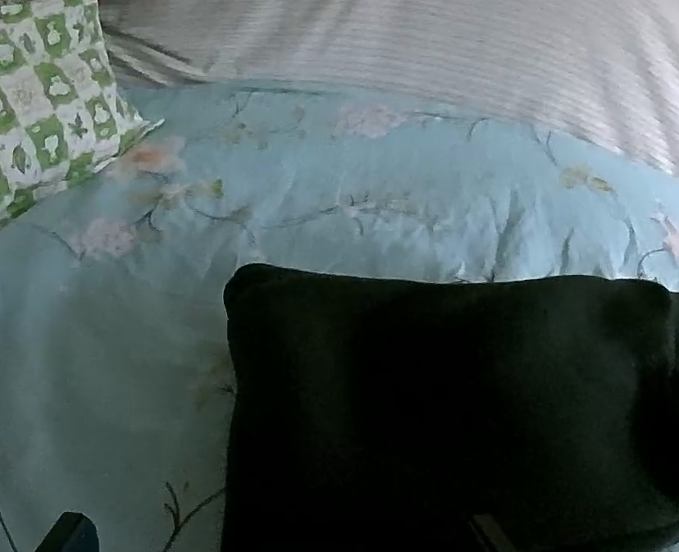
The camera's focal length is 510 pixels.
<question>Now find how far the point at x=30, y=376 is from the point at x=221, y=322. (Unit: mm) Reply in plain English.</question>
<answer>Going straight from the point at x=221, y=322 to the point at x=30, y=376 covers 117 mm.</answer>
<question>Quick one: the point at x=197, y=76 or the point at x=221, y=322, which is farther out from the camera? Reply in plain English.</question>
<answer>As for the point at x=221, y=322 and the point at x=197, y=76, the farther away is the point at x=197, y=76.</answer>
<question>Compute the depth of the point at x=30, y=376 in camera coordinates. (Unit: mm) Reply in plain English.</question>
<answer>The point at x=30, y=376 is at a depth of 237 mm.</answer>
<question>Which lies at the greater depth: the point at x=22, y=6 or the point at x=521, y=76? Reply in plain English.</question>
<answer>Between the point at x=22, y=6 and the point at x=521, y=76, the one lying at greater depth is the point at x=521, y=76.</answer>
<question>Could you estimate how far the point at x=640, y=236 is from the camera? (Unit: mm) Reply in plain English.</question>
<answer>The range from the camera to the point at x=640, y=236 is 477 mm.</answer>
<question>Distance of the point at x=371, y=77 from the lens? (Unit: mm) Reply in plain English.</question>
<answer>The z-distance from the camera to the point at x=371, y=77 is 604 mm.</answer>
